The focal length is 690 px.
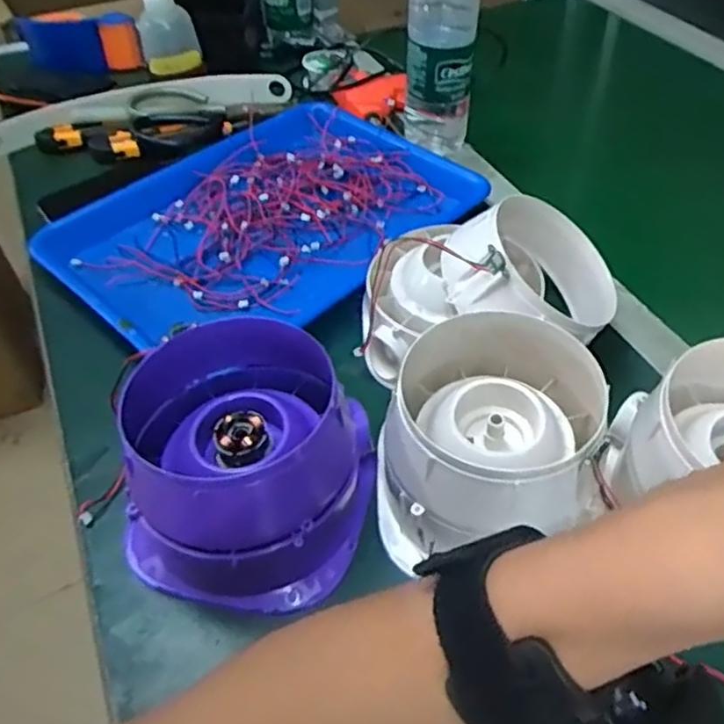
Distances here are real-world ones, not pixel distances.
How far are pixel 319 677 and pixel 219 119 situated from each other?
0.62 meters

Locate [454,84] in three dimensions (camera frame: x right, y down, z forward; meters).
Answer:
(0.088, -0.262, 0.629)

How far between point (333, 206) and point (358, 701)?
1.516ft

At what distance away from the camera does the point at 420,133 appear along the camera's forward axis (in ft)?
2.38

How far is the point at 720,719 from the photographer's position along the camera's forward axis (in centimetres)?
21.1

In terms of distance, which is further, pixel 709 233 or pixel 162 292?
pixel 709 233

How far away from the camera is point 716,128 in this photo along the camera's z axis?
39.92 inches

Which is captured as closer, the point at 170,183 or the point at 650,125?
the point at 170,183

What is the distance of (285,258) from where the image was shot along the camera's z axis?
576 mm

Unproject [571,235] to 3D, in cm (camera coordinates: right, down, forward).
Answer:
(15.7, -9.4, 49.9)

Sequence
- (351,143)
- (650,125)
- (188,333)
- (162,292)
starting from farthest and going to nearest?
(650,125)
(351,143)
(162,292)
(188,333)

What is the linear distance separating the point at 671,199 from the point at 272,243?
0.84 metres

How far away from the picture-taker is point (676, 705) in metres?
0.21

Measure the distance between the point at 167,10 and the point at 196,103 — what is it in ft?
0.32

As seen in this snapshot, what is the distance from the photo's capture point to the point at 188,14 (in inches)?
28.17

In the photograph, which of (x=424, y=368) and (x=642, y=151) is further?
(x=642, y=151)

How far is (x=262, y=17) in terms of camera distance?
33.84 inches

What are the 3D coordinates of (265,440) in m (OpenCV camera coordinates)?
(-0.053, 0.043, 0.390)

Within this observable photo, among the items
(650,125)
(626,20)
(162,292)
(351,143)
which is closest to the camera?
(162,292)

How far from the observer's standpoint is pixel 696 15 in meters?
1.01

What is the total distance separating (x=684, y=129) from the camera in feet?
3.50

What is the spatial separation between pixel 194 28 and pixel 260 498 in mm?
585

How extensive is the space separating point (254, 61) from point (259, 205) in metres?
0.32
